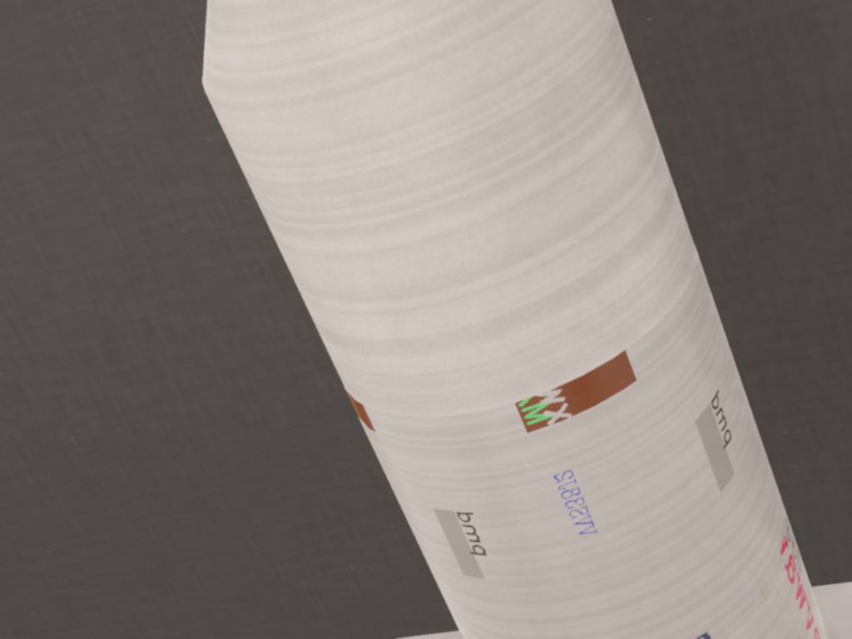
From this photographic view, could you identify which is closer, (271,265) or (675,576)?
(675,576)

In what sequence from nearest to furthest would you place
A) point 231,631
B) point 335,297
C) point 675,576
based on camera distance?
point 335,297 < point 675,576 < point 231,631

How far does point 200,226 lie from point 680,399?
333 millimetres

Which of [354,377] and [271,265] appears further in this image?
[271,265]

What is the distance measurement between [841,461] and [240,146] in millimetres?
371

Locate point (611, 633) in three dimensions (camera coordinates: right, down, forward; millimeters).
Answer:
(42, 72, 369)

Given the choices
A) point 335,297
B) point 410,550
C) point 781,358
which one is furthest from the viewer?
point 410,550

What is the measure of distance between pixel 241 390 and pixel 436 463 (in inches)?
13.51

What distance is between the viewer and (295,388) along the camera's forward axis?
682mm

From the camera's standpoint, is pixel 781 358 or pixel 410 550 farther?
pixel 410 550

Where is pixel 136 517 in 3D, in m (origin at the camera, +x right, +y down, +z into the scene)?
(-0.134, 0.092, 0.746)

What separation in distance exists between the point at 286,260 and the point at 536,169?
2.58 inches

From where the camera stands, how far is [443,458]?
354 mm

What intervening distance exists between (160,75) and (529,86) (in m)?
0.33

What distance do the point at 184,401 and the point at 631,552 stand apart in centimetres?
37.3

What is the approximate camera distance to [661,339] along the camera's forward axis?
13.70 inches

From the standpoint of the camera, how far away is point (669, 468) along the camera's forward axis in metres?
0.36

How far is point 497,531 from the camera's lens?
14.17 inches

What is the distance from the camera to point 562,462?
348mm

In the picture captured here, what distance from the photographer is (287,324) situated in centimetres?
66.5

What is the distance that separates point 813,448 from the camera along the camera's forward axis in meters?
0.64

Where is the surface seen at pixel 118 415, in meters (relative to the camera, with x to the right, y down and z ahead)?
(-0.136, 0.042, 0.715)

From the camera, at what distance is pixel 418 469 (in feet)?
1.19
